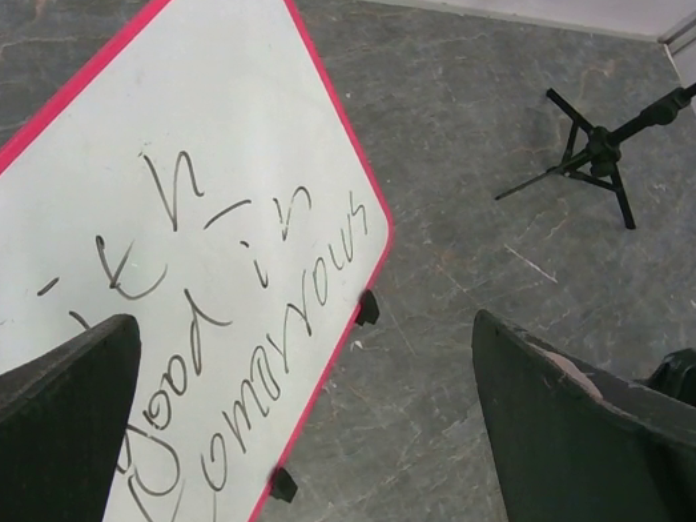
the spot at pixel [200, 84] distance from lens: 31 centimeters
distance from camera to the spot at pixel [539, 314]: 58 centimeters
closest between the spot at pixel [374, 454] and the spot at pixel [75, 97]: the spot at pixel [75, 97]
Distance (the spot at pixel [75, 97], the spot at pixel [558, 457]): 24 centimeters
